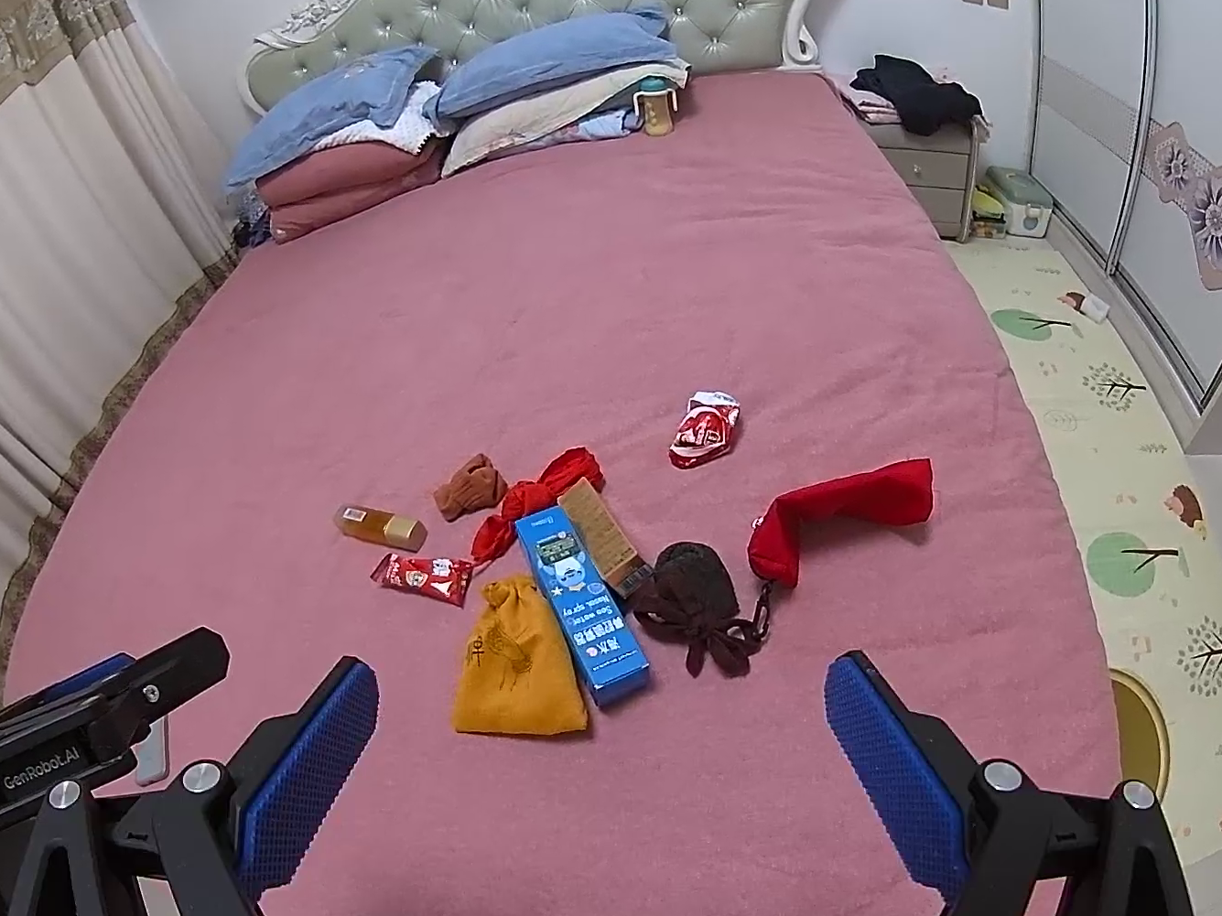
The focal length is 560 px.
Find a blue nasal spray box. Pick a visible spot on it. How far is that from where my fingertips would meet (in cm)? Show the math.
Where the fingertips would meet: pixel (606, 655), depth ≈ 12.9 cm
Blue nasal spray box: pixel (611, 661), depth ≈ 40.6 cm
Ahead = object depth - fingertip depth = 40.6 - 12.9 = 27.7 cm
Right of the fingertips ≈ 0.7 cm
Down from the fingertips ≈ 8.2 cm
Distance = √(ahead² + right² + down²) = √(27.7² + 0.7² + 8.2²) = 28.9 cm
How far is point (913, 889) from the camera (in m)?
0.28
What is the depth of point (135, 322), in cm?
140.6
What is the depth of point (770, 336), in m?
0.63
